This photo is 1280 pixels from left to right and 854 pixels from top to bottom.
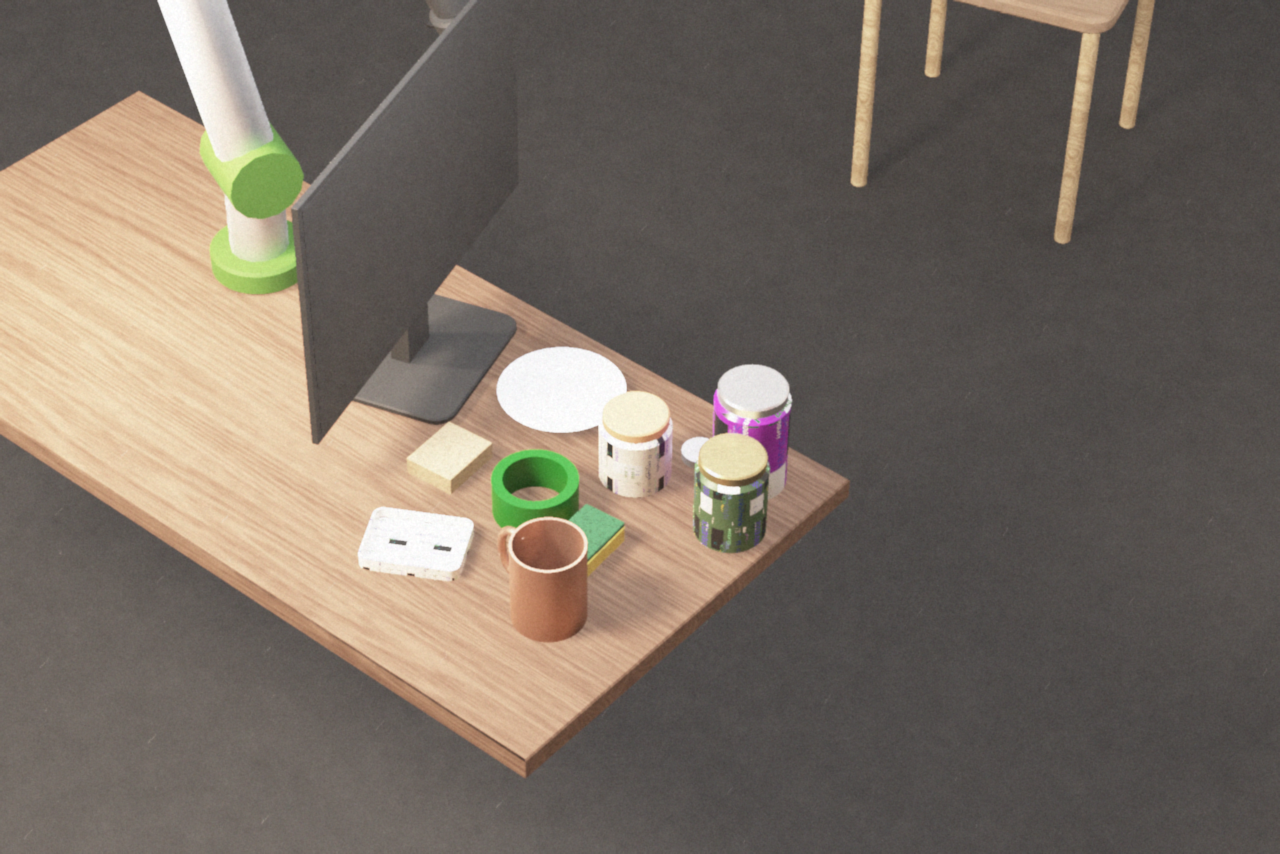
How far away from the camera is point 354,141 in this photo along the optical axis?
3038 millimetres

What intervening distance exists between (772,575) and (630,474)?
3.345ft

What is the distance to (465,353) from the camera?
3407mm

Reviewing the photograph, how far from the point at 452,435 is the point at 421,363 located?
0.155 meters

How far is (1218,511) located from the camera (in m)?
4.299

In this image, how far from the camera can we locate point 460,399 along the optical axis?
3.342 meters

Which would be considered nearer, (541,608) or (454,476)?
(541,608)

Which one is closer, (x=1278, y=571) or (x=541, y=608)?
(x=541, y=608)

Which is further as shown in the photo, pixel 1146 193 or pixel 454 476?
pixel 1146 193

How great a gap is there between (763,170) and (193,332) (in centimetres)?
172.9

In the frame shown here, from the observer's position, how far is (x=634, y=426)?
317.3 cm

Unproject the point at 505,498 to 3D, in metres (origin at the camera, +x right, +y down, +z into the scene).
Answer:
(-0.154, 0.082, 3.157)

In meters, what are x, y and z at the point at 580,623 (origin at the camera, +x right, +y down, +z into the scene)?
(-0.066, 0.218, 3.061)

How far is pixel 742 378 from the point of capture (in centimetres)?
316.7

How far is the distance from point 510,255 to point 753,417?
1.687 meters

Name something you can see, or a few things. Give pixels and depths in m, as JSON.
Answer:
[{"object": "jar", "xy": [635, 444], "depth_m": 3.173}, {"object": "tray", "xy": [416, 544], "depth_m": 3.163}]

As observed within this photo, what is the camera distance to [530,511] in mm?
3147

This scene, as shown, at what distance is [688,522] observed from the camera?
3.200 m
